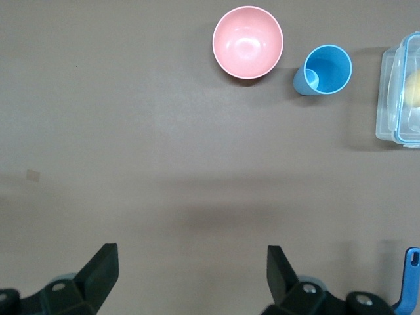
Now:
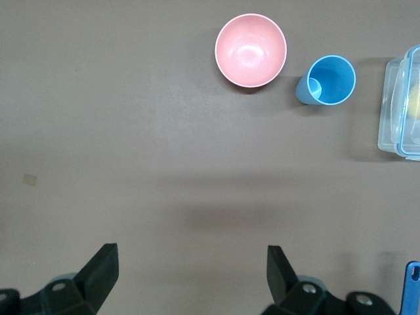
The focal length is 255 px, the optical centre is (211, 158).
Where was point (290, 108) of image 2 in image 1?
[288, 99]
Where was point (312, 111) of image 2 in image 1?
[309, 101]
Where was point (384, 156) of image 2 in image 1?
[382, 145]
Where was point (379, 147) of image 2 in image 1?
[377, 136]
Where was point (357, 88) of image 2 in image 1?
[354, 78]
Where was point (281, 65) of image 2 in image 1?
[278, 56]
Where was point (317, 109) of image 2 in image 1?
[314, 99]
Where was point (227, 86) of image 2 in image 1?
[225, 79]
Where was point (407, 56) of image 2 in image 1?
[402, 45]
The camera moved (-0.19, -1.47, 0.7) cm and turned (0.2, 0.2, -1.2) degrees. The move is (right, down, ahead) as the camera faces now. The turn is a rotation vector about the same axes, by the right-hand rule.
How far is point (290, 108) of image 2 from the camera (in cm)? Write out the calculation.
Match in image 1: (288, 99)
Lens distortion: small
Without the rotation = (288, 99) rotated by (-0.2, -0.2, 1.2) degrees = (288, 102)
Shift in y = 102 − 108 = -6 px, too small to triangulate
Estimated depth ≈ 53.4 cm
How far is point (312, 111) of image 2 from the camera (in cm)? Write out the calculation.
Match in image 1: (309, 101)
Lens distortion: small
Without the rotation = (309, 101) rotated by (-0.2, -0.2, 1.2) degrees = (309, 104)
Shift in y = 104 − 111 = -7 px, too small to triangulate
Estimated depth ≈ 53.4 cm
